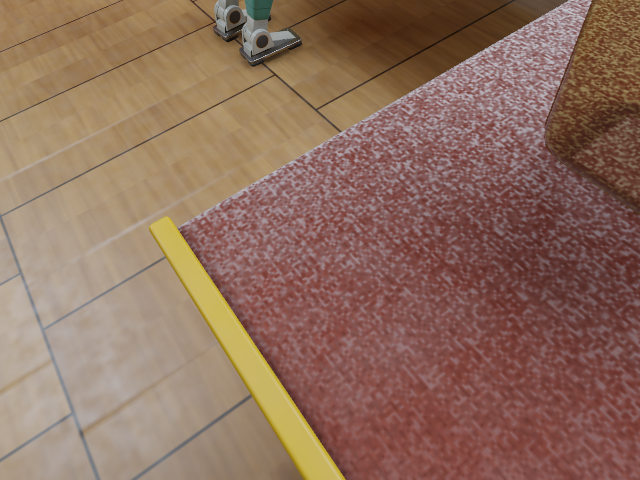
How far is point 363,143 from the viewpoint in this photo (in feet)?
1.442

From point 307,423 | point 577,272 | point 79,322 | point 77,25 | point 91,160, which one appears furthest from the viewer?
point 77,25

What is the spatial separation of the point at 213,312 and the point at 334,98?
1.192 m

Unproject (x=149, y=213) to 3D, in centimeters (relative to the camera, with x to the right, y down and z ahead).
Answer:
(-44.9, -7.0, 123.9)

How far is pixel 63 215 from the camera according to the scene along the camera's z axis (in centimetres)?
126.6

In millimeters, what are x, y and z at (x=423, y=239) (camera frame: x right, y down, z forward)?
(82, 0, 373)

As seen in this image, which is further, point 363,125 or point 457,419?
point 363,125

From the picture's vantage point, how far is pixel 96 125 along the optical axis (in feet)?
4.807

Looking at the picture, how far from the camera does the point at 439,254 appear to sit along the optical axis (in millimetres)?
364

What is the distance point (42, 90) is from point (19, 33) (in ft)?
1.421

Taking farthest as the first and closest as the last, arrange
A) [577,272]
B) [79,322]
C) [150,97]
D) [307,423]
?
[150,97], [79,322], [577,272], [307,423]

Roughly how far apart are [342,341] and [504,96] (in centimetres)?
29.4

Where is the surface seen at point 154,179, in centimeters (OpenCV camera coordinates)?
(-46.0, -16.8, 130.8)

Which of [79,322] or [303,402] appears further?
[79,322]

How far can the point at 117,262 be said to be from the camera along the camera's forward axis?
1.160m

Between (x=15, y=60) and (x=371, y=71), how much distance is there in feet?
4.274

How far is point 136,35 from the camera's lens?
173.5cm

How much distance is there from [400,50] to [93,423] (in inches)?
53.03

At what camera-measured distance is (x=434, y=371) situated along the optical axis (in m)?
0.314

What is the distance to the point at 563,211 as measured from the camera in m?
0.375

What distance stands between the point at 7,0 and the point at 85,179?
1.250m

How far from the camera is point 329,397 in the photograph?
0.311 meters
